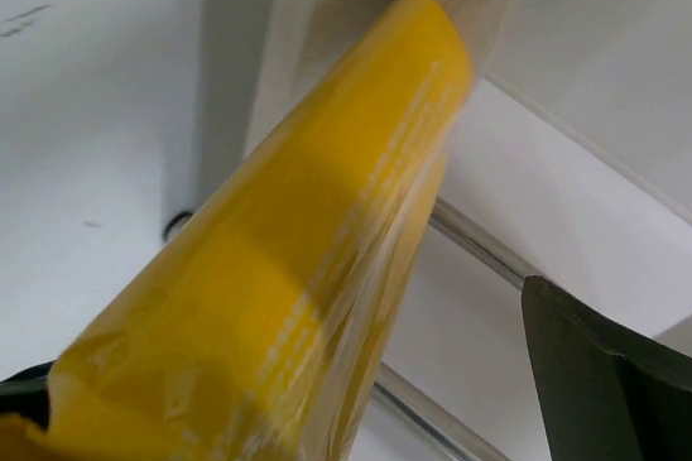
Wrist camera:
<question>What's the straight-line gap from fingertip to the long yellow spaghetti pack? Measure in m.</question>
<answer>about 0.078m</answer>
